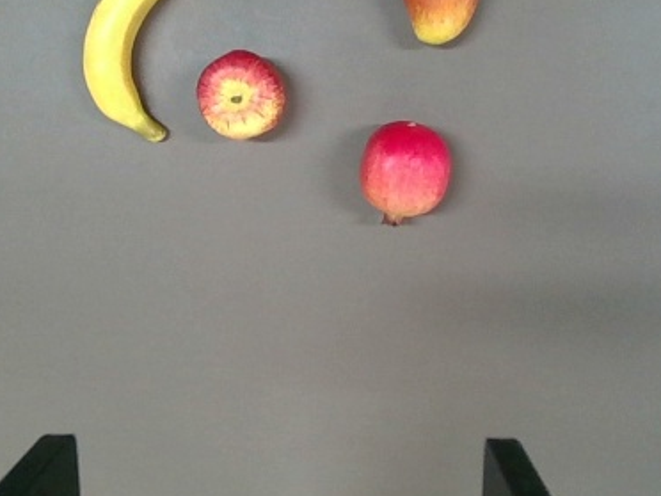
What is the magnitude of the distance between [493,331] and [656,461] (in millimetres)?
198

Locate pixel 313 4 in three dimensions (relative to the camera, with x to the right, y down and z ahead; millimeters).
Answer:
(-15, -212, 588)

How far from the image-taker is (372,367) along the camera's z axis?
654 millimetres

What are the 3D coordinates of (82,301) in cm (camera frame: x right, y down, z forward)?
(-23.9, 5.1, 66.2)

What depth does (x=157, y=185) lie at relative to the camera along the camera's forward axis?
633 mm

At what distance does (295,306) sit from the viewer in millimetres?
647

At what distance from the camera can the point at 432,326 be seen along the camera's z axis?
64.1cm

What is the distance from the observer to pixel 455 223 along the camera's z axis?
619 millimetres

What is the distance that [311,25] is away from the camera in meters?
0.59

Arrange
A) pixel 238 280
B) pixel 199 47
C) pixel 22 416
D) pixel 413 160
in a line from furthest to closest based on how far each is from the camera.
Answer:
pixel 22 416 > pixel 238 280 > pixel 199 47 > pixel 413 160

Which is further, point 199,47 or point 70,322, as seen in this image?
point 70,322

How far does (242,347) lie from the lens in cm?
66.0

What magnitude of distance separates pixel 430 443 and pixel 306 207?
255 mm

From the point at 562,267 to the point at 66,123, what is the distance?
47.0cm

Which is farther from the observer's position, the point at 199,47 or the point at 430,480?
the point at 430,480

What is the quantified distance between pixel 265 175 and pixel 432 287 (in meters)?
0.18

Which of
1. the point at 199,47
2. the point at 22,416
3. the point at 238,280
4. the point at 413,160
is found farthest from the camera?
the point at 22,416

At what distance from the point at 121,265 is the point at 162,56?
0.20 metres

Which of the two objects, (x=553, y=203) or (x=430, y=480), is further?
(x=430, y=480)

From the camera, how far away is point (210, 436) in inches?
26.86

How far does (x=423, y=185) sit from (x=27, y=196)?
37.2cm

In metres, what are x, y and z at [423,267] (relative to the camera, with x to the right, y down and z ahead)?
(0.085, 0.017, 0.629)

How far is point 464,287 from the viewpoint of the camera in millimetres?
630
